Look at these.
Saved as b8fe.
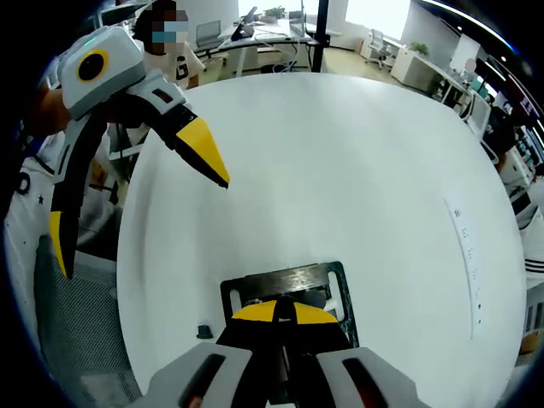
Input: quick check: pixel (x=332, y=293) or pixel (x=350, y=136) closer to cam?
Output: pixel (x=332, y=293)
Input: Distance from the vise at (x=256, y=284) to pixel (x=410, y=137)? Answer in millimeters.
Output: 423
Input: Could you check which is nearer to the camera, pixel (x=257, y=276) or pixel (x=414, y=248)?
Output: pixel (x=257, y=276)
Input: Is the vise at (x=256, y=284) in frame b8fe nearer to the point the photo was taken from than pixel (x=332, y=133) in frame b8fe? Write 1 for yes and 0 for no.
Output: 1
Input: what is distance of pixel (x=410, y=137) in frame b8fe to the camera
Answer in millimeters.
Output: 301
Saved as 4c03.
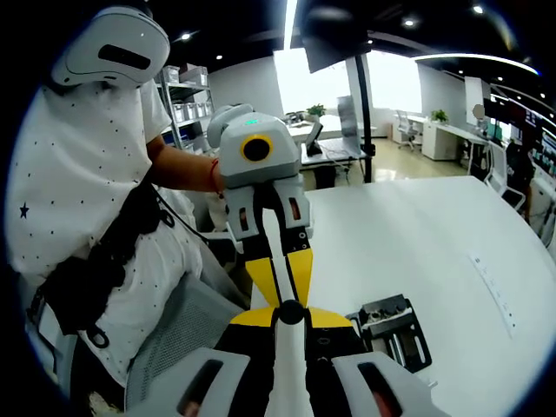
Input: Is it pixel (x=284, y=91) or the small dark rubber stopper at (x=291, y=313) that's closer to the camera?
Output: small dark rubber stopper at (x=291, y=313)
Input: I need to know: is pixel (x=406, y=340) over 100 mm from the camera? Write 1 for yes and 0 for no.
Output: 1
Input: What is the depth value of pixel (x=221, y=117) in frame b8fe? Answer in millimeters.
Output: 323
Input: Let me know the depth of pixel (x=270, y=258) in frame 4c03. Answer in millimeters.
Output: 144
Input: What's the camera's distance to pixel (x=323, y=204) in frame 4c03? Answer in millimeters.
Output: 620
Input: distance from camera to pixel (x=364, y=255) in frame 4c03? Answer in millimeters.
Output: 411
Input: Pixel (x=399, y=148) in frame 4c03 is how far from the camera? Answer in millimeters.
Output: 3440
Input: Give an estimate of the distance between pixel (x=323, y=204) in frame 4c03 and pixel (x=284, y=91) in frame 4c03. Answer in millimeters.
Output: 3992
